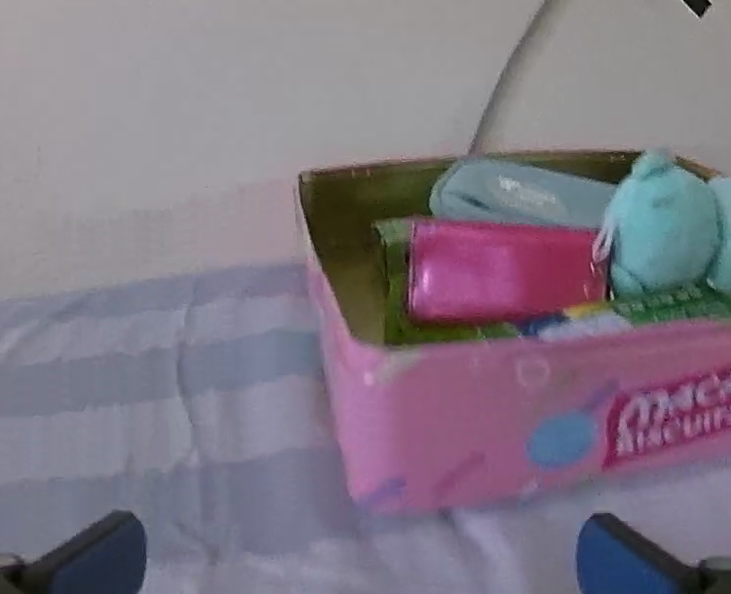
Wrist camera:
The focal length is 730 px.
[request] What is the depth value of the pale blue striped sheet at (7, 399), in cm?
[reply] 37.0
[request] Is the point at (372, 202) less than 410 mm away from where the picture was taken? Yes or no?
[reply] No.
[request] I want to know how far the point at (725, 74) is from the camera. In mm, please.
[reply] 581
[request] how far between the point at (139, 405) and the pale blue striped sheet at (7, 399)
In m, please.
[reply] 0.082
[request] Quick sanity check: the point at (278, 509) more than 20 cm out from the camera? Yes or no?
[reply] Yes.
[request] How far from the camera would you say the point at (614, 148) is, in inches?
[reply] 23.0
